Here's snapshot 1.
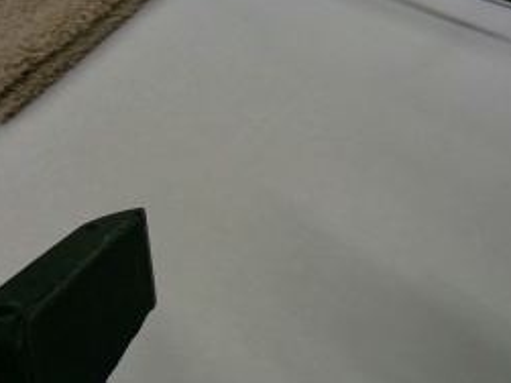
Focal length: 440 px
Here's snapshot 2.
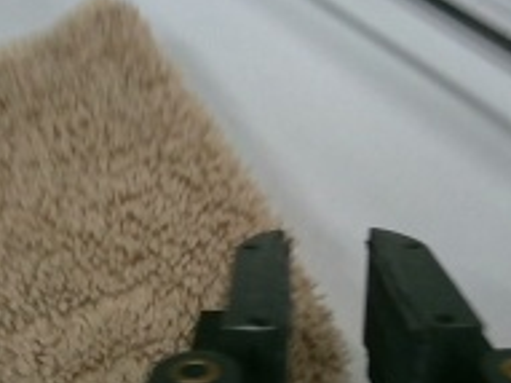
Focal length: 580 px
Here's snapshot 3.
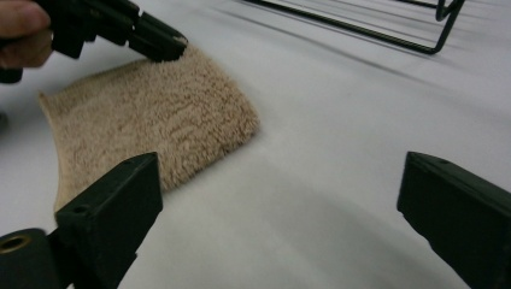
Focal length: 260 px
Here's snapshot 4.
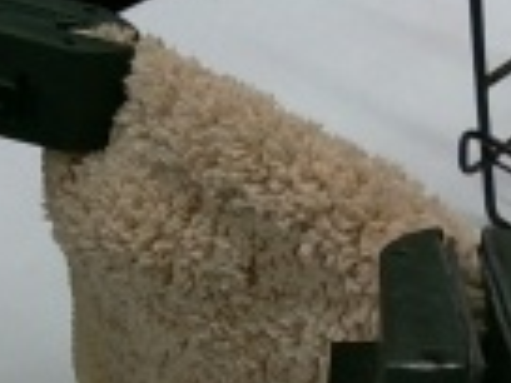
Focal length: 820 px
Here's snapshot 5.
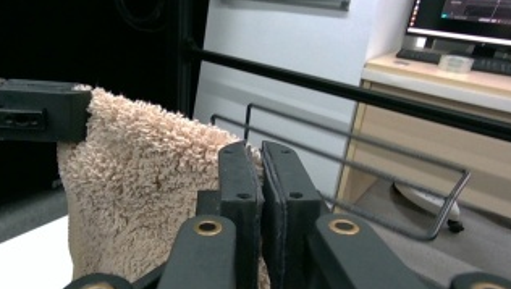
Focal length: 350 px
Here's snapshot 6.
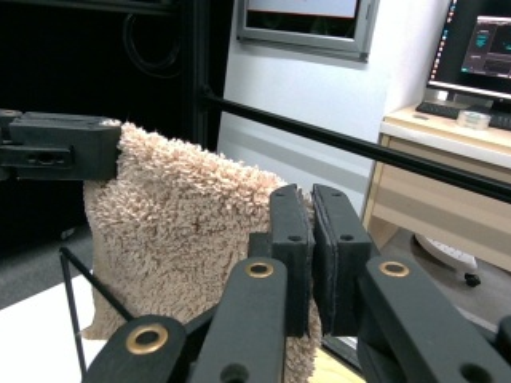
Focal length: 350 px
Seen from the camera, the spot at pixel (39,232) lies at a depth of 60.8 inches.
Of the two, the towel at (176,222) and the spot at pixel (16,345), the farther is the spot at pixel (16,345).
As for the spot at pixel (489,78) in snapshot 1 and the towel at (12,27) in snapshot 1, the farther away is the towel at (12,27) in snapshot 1.
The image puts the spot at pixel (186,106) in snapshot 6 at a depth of 57.0 inches.
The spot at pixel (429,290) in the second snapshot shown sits 3.1 inches from the camera.
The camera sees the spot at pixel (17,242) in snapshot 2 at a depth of 4.9 inches.
